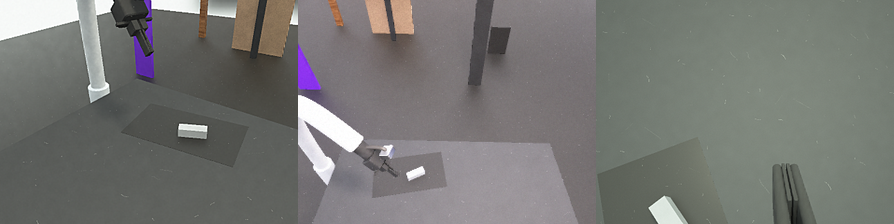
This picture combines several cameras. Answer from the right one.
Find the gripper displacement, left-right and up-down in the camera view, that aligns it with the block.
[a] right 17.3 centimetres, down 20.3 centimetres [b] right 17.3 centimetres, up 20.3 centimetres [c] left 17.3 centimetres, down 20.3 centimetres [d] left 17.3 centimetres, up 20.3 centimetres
[c] left 17.3 centimetres, down 20.3 centimetres
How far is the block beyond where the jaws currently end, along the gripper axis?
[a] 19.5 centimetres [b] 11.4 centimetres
[a] 19.5 centimetres
